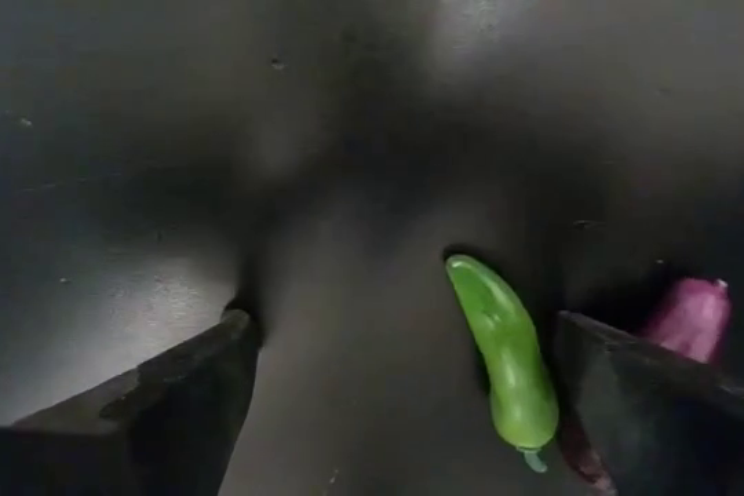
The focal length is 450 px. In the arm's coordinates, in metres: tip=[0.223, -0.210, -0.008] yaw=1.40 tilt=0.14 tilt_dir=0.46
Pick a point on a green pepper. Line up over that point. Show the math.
Green pepper: at (506, 350)
Where the gripper would land: (406, 322)
Offset right in the image ~ 0.020 m
Offset up in the image ~ 0.001 m
Image right, in the arm's axes = (cos(yaw), sin(yaw)) = (cos(1.40), sin(1.40)) = (0.170, 0.985)
Image up, in the arm's axes = (-sin(yaw), cos(yaw)) = (-0.985, 0.170)
Move = offset right * image right + offset up * image up = 0.020 * (0.170, 0.985) + 0.001 * (-0.985, 0.170) = (0.002, 0.020) m
Target = tip + move = (0.223, -0.210) + (0.002, 0.020) = (0.225, -0.190) m
Distance to move = sqrt(0.002**2 + 0.020**2) = 0.02010 m
Lined up to begin with (within 0.02 m)? 0.02010 >= 0.02, so no
